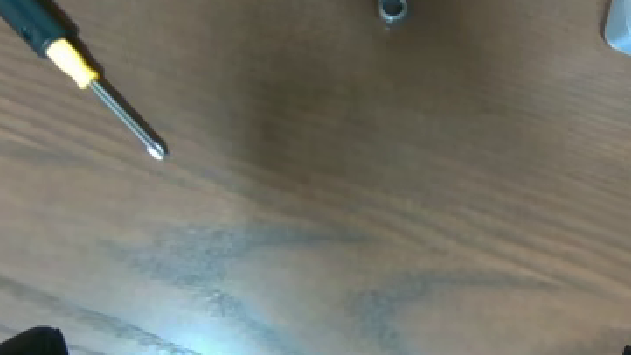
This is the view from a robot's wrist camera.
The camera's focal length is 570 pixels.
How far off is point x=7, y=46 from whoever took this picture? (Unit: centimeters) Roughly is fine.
28 centimeters from the camera.
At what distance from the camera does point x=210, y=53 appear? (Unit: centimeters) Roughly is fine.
It's about 29 centimeters away.
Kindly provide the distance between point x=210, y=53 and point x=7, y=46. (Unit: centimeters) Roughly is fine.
Looks like 10 centimeters.
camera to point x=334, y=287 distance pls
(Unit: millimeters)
286 millimeters or so.
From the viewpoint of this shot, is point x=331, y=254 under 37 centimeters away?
Yes.
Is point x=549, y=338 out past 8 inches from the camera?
Yes.
